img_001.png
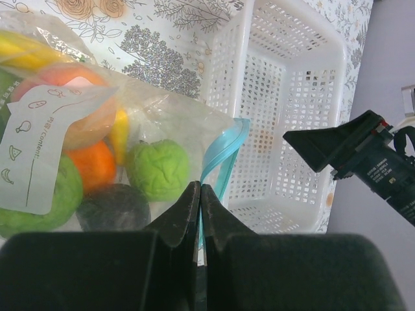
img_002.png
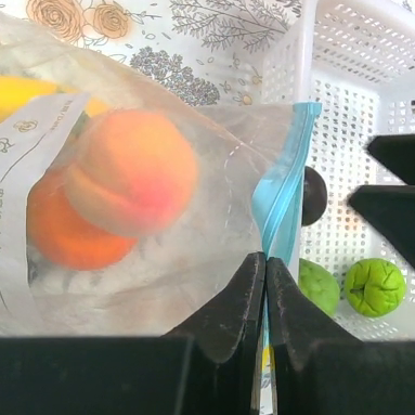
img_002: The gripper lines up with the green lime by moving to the right.
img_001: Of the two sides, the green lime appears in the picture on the left.
